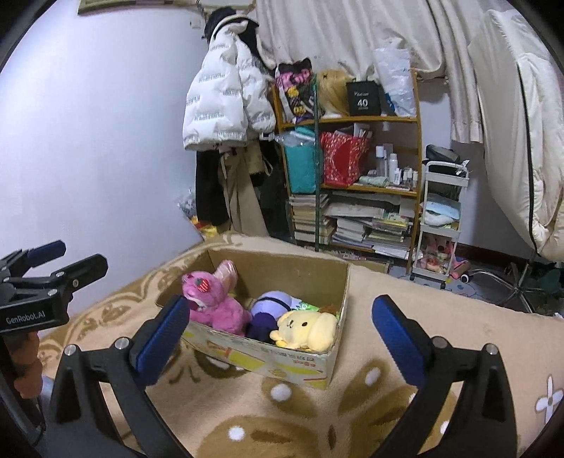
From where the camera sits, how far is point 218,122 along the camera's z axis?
809 mm

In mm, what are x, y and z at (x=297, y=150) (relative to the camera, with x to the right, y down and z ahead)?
(76, -388, 965)

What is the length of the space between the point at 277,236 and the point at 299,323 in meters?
1.142

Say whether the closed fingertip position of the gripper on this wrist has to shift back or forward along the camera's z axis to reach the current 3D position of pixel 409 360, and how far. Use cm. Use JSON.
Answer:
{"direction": "back", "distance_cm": 6.7}

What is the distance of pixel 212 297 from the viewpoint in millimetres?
247

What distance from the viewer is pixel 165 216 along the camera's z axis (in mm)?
1220

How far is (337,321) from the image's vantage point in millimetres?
219

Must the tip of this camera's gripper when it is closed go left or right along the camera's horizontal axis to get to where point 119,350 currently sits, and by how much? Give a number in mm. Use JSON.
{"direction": "left", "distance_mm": 62}

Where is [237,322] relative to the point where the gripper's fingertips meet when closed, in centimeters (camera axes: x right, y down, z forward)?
(-5.7, 7.7, 12.9)

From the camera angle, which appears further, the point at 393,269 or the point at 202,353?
the point at 393,269

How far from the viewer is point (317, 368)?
0.635 feet

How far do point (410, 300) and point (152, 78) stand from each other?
5.259 feet

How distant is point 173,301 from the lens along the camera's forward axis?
93mm

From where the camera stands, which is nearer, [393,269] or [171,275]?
[171,275]

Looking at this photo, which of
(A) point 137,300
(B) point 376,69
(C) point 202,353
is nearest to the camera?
(C) point 202,353

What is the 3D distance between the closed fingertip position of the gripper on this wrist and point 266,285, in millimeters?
241

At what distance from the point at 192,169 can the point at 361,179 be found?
1016mm

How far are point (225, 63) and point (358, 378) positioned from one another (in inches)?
47.25

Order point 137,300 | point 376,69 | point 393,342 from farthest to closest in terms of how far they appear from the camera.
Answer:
point 376,69 → point 137,300 → point 393,342

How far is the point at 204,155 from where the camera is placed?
3.496ft

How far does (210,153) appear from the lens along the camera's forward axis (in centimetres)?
106.5

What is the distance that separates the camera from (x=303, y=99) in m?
0.907

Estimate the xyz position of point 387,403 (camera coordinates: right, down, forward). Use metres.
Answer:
(0.134, 0.214, 0.187)

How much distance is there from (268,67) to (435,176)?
1.070m

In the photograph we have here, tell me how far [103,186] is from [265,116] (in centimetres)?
96.7

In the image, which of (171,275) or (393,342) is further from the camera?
(171,275)

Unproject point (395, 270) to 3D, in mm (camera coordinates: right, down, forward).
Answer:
(591, 188, 1003)
